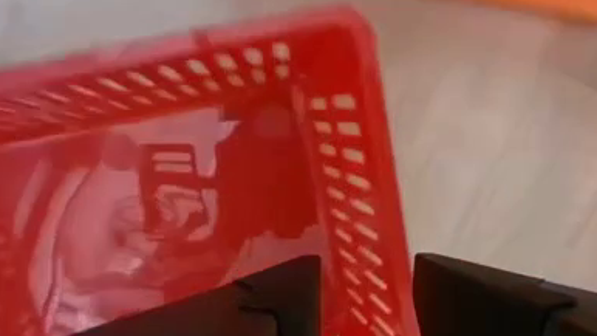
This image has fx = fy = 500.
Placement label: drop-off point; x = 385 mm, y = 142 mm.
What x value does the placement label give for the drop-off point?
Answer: 385 mm
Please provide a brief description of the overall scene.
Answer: A red plastic basket with perforated sides rests on a pale surface, and its glossy bottom reflects light. Two dark gripper fingers extend into view from the lower edge, and a strip of orange is visible in the upper right corner. The image is somewhat blurred.
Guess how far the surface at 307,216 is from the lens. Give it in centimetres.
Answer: approx. 18.6 cm
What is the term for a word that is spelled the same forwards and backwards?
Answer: Such a word is called a palindrome.
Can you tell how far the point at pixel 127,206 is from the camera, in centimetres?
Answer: approx. 18.5 cm
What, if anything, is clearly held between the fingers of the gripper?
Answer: Nothing is clearly held; the basket's side appears between the fingers.
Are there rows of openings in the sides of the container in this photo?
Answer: Yes, there are.
